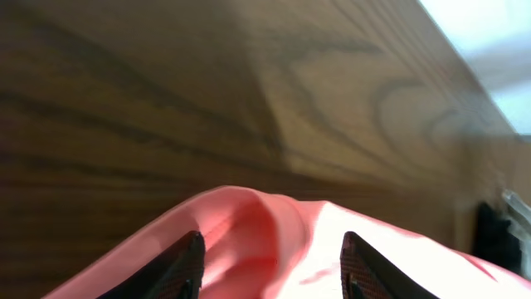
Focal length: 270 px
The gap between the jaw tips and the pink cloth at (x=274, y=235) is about 0.9 centimetres.
